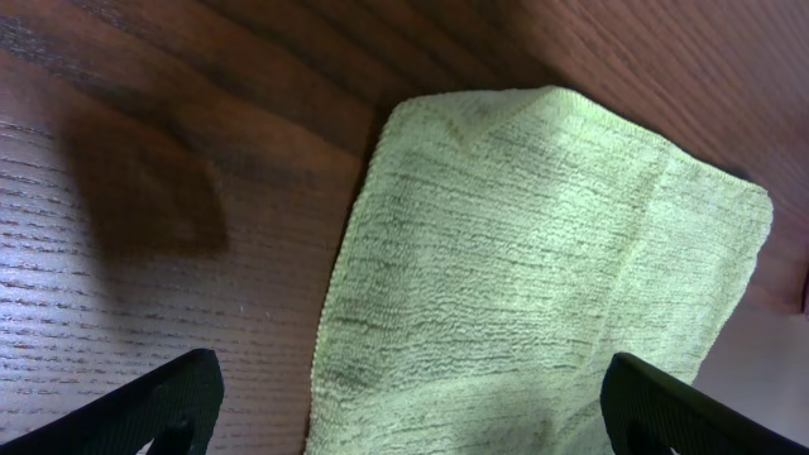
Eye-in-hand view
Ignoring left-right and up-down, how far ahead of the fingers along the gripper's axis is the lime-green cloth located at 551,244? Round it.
~0.08 meters
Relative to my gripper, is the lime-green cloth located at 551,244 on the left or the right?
Right
